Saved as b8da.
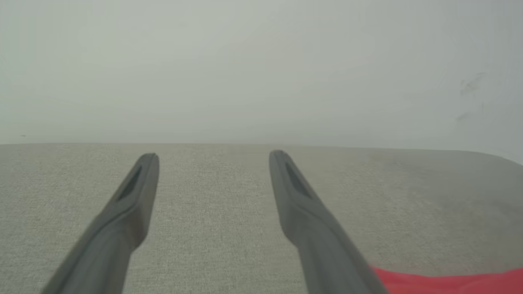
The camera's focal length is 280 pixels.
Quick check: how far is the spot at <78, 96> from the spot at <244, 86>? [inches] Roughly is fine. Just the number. 14
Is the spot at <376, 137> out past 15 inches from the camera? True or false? True.
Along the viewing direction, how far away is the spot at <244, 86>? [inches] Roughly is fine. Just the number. 25
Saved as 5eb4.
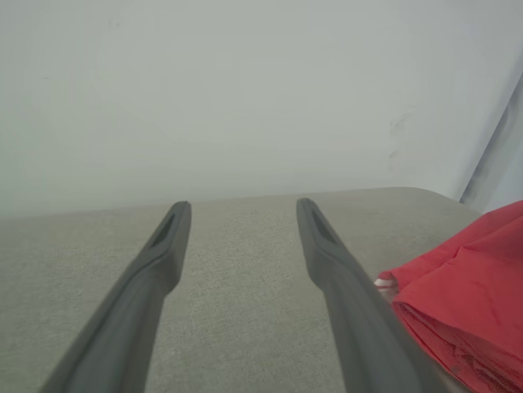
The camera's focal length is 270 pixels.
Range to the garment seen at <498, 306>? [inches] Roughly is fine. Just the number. 10
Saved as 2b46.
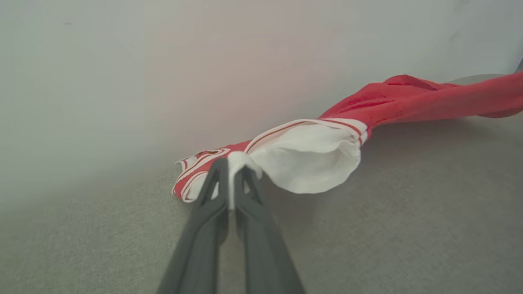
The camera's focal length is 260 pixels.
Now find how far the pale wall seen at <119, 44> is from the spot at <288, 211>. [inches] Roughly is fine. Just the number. 14
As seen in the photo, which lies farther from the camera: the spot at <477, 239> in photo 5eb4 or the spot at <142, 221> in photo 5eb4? spot at <142, 221> in photo 5eb4
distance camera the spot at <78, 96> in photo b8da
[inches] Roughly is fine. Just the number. 22
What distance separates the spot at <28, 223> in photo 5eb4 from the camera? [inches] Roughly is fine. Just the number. 13
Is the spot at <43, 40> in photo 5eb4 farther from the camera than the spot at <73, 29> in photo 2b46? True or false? True.
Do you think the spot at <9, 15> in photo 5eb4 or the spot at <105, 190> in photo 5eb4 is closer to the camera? spot at <9, 15> in photo 5eb4
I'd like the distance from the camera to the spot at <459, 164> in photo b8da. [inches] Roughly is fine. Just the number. 22
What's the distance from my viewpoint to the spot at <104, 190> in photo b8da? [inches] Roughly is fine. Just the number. 13
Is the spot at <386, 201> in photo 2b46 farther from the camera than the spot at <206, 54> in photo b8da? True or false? False.
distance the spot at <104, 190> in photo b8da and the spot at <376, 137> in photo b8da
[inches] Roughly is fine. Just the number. 28
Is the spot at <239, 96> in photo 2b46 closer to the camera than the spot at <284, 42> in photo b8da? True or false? True.
